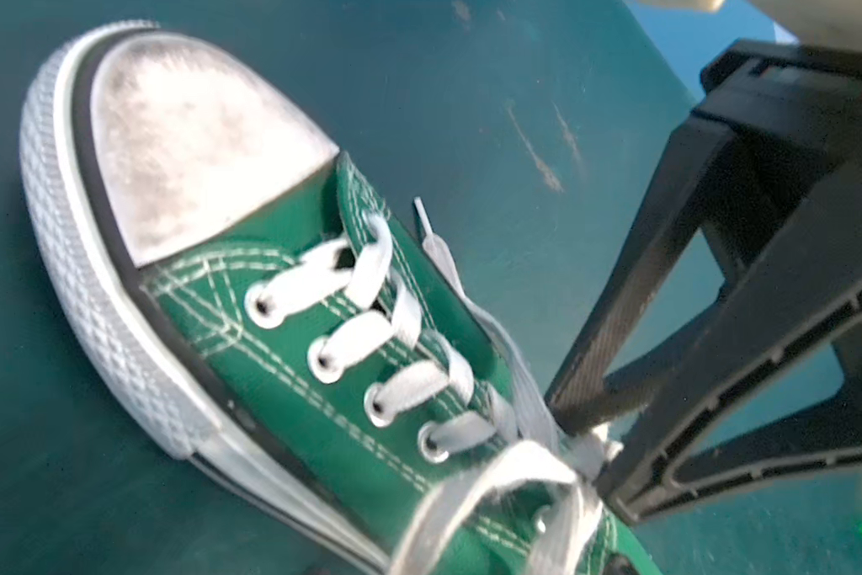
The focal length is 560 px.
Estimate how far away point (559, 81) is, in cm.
36.0
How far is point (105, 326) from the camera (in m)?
0.115
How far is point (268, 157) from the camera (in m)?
0.140
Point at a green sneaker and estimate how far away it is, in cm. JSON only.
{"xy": [289, 338], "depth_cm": 12.3}
